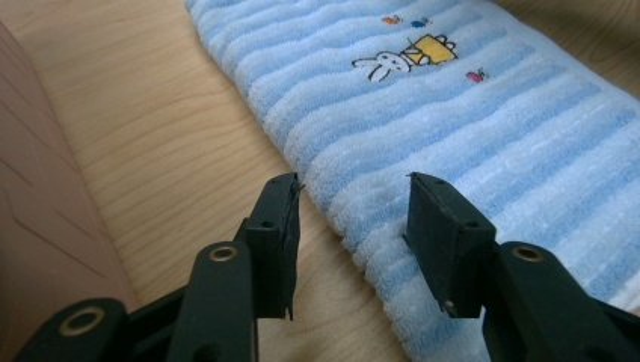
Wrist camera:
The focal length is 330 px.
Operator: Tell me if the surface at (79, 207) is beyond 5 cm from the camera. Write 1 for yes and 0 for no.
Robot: 1
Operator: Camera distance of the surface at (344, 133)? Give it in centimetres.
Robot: 13.4 cm, roughly.
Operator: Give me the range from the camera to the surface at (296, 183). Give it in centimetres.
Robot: I'd say 9.9 cm.
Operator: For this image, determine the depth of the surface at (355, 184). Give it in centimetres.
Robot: The camera is 12.3 cm from the surface at (355, 184).
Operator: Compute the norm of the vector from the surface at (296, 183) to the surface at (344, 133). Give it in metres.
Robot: Just about 0.044 m.
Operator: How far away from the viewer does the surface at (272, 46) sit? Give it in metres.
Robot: I'd estimate 0.169 m.
